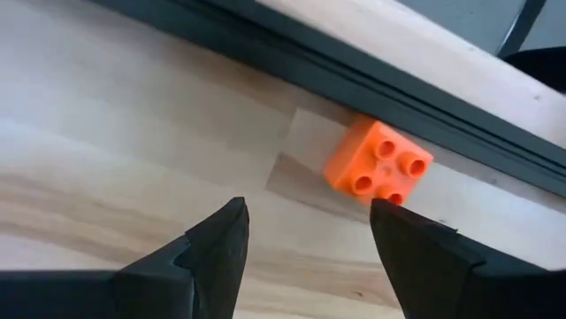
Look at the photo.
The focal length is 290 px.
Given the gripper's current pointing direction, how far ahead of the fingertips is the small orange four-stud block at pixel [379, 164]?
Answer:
1.6 cm.
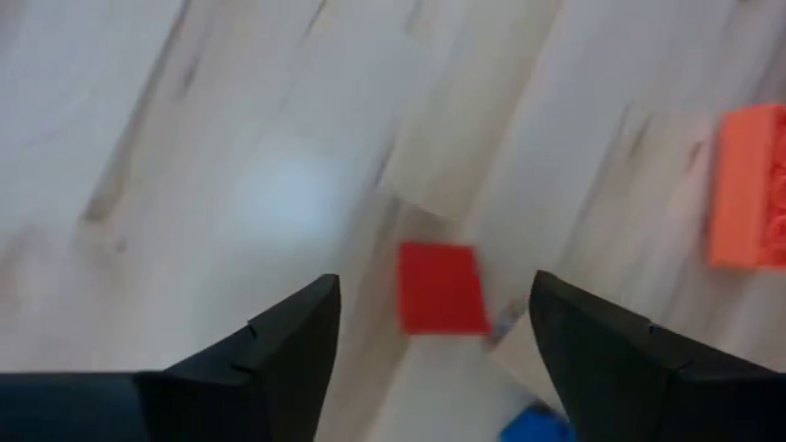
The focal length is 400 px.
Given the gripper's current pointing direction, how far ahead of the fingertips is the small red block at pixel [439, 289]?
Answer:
3.9 cm.
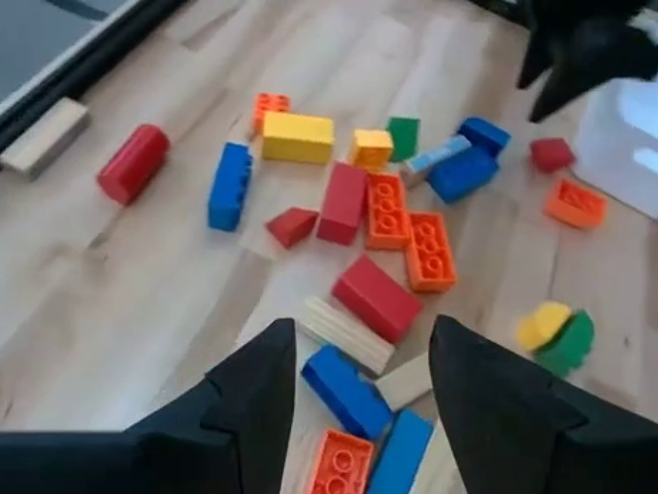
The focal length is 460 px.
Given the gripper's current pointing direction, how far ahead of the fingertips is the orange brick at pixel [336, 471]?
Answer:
13.1 cm.
